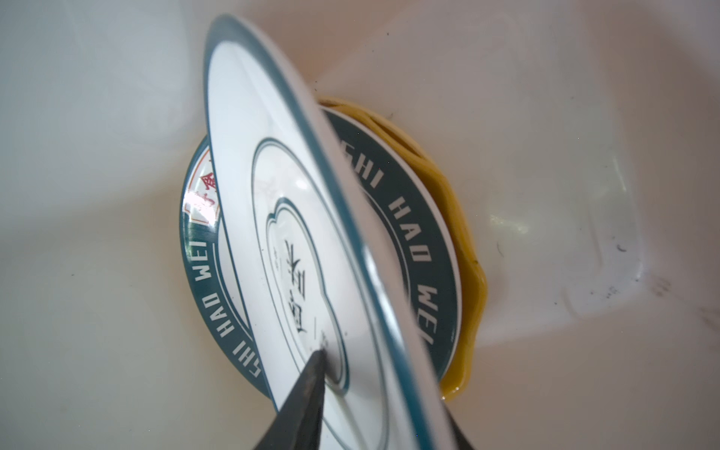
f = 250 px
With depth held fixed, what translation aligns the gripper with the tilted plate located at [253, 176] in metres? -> left by 0.049 meters; up by 0.054 meters
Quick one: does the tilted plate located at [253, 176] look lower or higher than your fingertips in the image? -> higher
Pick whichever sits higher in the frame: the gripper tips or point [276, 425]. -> the gripper tips
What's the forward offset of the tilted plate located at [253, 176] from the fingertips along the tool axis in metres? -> 0.046 meters
